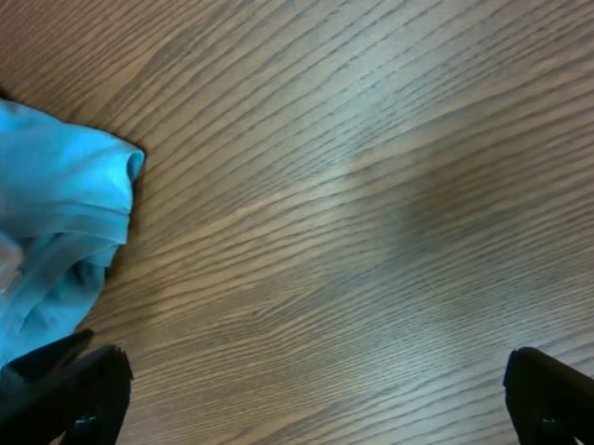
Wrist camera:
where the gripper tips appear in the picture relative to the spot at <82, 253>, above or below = below
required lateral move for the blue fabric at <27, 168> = left
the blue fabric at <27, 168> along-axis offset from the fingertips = 7.7 in
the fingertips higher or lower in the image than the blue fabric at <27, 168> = lower
